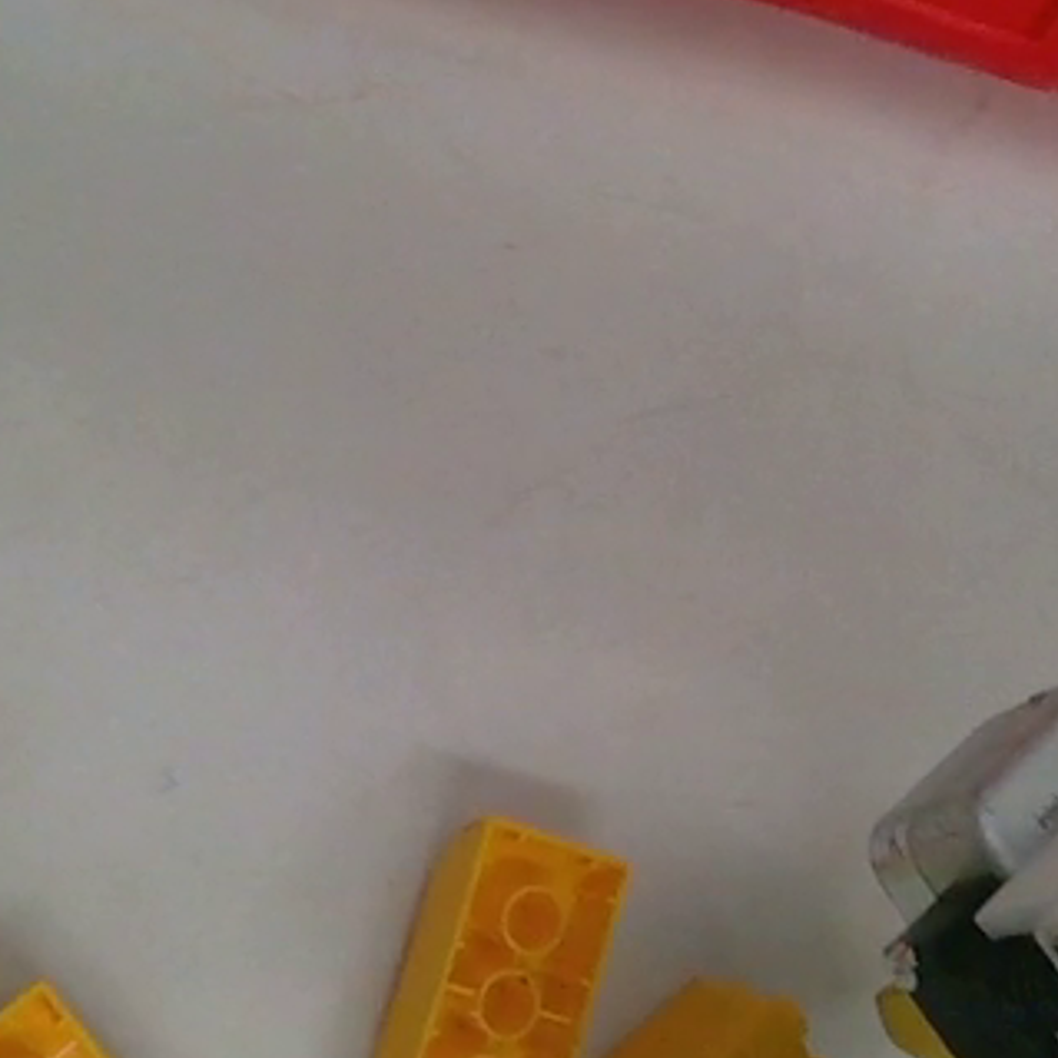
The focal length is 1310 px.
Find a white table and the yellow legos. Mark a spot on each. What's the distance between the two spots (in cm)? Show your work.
White table: pixel (419, 359), depth ≈ 26.3 cm
Yellow legos: pixel (499, 999), depth ≈ 24.0 cm
Gap across the image ≈ 12.4 cm
Depth gap = 26.3 - 24.0 = 2.3 cm
Distance = √(gap across the image² + depth gap²) = √(12.4² + 2.3²) = 12.6 cm
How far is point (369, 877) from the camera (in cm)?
25.2
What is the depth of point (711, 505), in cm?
28.8
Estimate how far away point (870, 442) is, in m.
0.31
